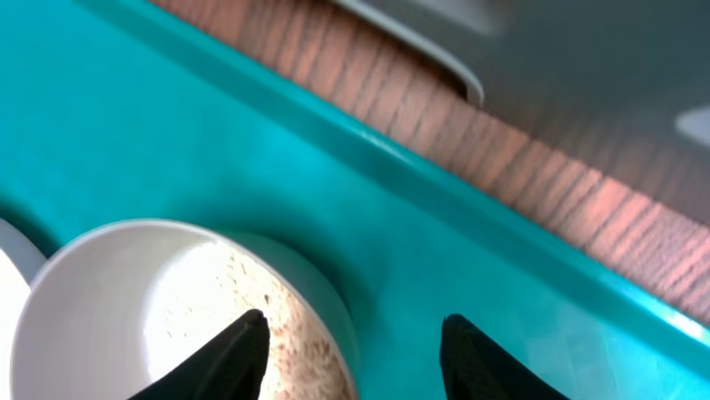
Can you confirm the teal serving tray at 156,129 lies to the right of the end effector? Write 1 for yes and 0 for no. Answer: 0
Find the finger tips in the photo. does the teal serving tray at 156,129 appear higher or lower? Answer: higher
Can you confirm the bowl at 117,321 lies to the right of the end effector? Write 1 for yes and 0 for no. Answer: 0
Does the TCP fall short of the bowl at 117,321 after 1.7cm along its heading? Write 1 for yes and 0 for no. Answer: 1
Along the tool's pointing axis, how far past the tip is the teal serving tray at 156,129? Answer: 79mm
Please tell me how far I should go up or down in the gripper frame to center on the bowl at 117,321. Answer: down: 32mm
